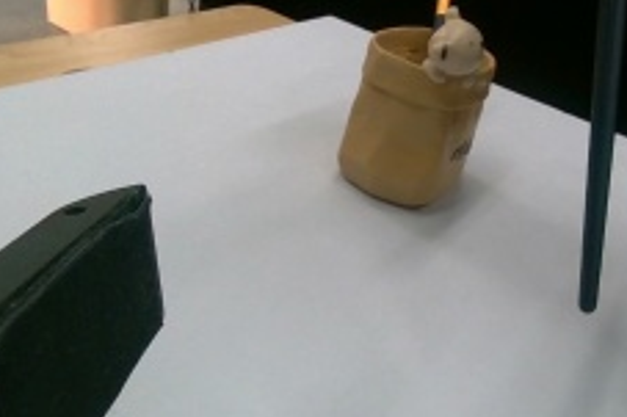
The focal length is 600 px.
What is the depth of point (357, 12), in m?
1.34
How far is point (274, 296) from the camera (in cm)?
25.3
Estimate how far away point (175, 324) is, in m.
0.23
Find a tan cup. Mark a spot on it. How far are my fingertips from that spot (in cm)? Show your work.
Where the fingertips would meet: at (442, 235), depth ≈ 11.4 cm
Tan cup: at (407, 144), depth ≈ 31.1 cm
Ahead = object depth - fingertip depth = 31.1 - 11.4 = 19.7 cm
Right of the fingertips ≈ -0.2 cm
Down from the fingertips ≈ -3.4 cm
Straight-line distance = sqrt(ahead^2 + right^2 + down^2) = sqrt(19.7^2 + (-0.2)^2 + (-3.4)^2) = 20.0 cm
